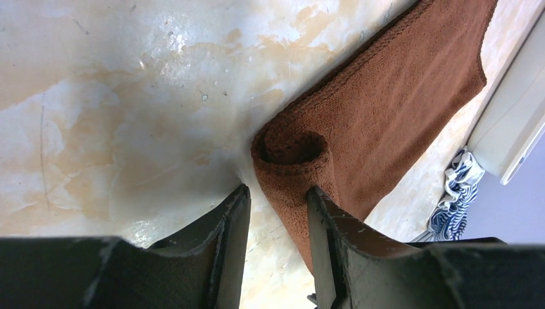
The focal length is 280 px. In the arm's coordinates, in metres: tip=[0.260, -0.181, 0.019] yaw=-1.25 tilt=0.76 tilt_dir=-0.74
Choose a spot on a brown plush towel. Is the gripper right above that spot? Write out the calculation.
Brown plush towel: pixel (347, 138)
Spot straight below the gripper: (277, 190)
Offset right in the picture ~ 0.061 m
Offset up in the picture ~ 0.010 m
Picture right, in the arm's axes = (cos(yaw), sin(yaw)) = (cos(-1.25), sin(-1.25)) = (0.315, -0.949)
Picture up, in the arm's axes = (-sin(yaw), cos(yaw)) = (0.949, 0.315)
Move = offset right * picture right + offset up * picture up = 0.061 * (0.315, -0.949) + 0.010 * (0.949, 0.315) = (0.029, -0.055) m
New position = tip + move = (0.260, -0.181) + (0.029, -0.055) = (0.289, -0.236) m
Length of the move = sqrt(0.029**2 + (-0.055)**2) = 0.062 m
Lined up (within 0.02 m)? 0.062 >= 0.02, so no
